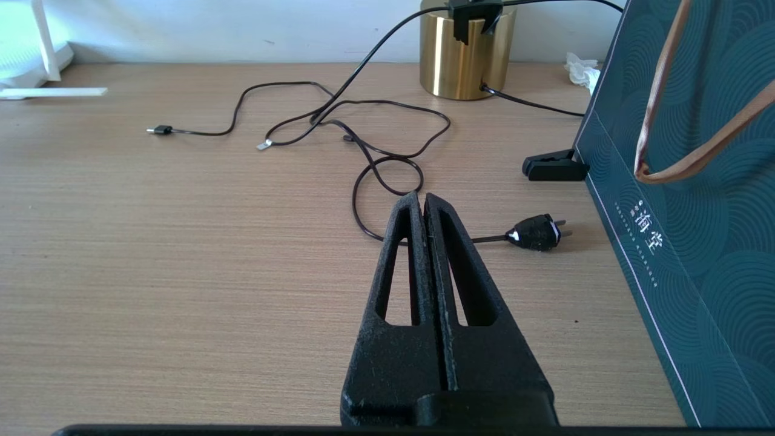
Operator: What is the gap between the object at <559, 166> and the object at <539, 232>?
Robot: 0.064 m
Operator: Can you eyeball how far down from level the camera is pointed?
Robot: 47°
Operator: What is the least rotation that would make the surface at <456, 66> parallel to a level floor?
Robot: 88°
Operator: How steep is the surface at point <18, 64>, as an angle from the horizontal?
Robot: 3°
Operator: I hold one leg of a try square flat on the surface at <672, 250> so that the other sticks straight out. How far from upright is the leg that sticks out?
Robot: 90°
